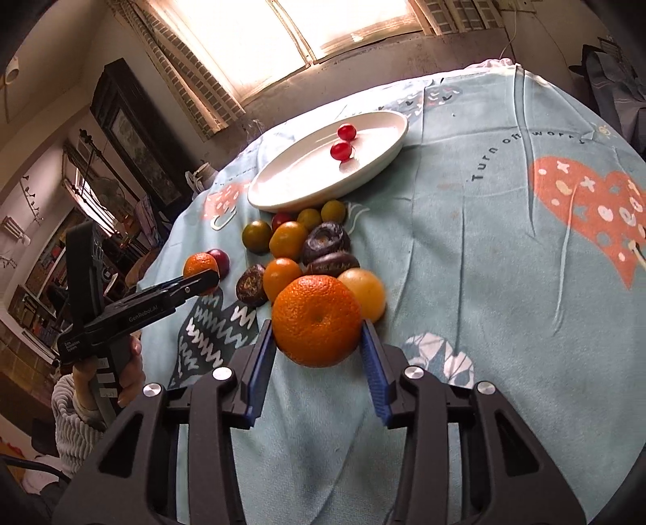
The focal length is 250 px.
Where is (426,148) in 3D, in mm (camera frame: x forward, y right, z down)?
(258, 129, -139)

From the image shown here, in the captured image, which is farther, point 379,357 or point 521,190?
point 521,190

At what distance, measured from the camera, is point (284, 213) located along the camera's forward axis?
0.282 m

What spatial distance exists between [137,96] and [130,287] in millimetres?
1563

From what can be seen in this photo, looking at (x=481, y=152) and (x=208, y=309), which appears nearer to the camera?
(x=481, y=152)

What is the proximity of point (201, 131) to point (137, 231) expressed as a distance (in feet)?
6.282

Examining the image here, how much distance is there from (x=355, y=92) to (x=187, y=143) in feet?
3.991

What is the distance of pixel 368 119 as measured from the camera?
1.187ft

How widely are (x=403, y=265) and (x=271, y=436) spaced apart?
0.504ft

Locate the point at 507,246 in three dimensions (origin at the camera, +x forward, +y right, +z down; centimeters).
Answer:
(13.3, 12.7, -1.1)

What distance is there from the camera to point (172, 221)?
1.862m

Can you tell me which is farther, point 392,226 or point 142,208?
point 142,208

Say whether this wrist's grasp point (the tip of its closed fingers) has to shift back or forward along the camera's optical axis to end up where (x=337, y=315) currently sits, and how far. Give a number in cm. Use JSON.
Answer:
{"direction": "back", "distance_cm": 2.5}

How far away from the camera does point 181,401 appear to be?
0.062m

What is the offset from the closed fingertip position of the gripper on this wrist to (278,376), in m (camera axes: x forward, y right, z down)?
(0.031, -0.030, 0.043)

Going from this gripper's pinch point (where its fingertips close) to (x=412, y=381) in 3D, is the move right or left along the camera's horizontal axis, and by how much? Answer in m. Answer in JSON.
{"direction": "right", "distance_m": 0.028}

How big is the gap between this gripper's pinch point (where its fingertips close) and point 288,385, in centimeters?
5.9

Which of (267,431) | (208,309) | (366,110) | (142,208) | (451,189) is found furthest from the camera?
(142,208)

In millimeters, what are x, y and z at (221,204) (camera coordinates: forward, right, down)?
(482, -208, -123)

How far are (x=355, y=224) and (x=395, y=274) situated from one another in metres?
0.079

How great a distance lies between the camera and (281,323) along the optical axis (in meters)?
0.110

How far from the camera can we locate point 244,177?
50.9 cm

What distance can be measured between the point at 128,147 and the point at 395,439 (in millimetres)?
2151

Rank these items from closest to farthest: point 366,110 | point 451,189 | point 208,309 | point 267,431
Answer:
point 267,431 → point 451,189 → point 208,309 → point 366,110

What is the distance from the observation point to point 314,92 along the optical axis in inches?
39.77

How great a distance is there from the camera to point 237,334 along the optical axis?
224 millimetres

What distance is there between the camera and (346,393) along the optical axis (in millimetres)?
137
